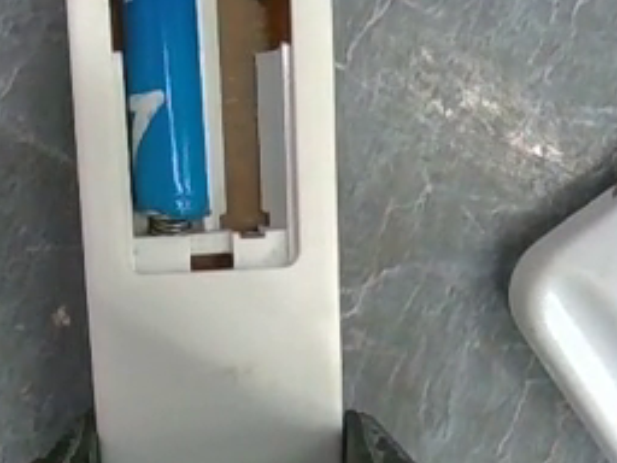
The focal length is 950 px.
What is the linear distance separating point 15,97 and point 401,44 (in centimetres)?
6.0

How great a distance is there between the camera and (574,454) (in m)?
0.16

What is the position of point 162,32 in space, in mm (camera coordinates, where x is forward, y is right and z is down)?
(127, -19, -26)

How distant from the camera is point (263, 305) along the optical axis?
0.426 feet

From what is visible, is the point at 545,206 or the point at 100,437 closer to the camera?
the point at 100,437

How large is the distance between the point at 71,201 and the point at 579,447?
0.09 metres

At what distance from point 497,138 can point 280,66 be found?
4.1cm

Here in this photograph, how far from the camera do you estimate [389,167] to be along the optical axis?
151 mm

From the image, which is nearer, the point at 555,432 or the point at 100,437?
the point at 100,437

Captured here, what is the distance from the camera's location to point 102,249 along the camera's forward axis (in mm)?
126

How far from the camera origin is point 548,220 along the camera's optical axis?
15.5cm

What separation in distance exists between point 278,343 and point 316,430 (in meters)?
0.01

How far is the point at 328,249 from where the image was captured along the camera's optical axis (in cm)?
13.1

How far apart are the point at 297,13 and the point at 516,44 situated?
41 millimetres

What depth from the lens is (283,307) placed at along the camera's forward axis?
0.13 meters

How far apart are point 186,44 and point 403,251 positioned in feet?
0.16

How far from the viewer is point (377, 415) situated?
0.15 meters

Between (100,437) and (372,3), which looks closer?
(100,437)

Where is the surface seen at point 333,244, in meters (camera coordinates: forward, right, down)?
(0.131, 0.003, 0.002)

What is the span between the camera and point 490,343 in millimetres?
155

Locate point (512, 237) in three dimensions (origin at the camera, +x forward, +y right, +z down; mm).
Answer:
(154, 32, 1)
